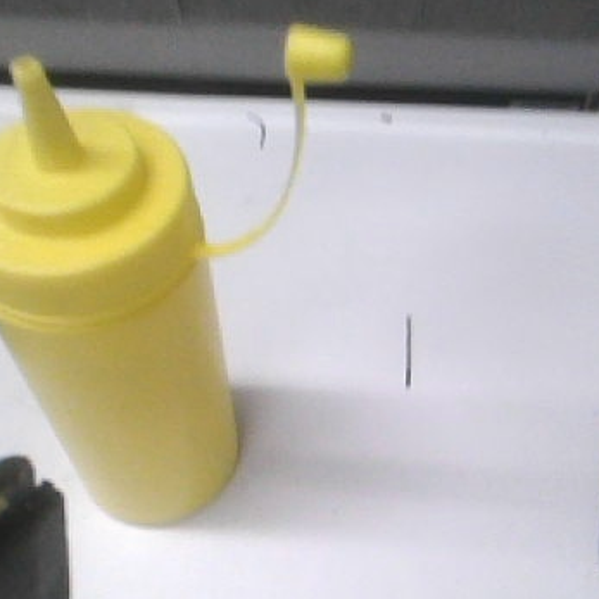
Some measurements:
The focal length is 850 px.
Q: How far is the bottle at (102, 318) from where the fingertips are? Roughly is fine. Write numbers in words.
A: Eleven centimetres
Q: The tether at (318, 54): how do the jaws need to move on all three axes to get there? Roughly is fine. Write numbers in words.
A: Left by zero centimetres, then up by five centimetres, then forward by seven centimetres
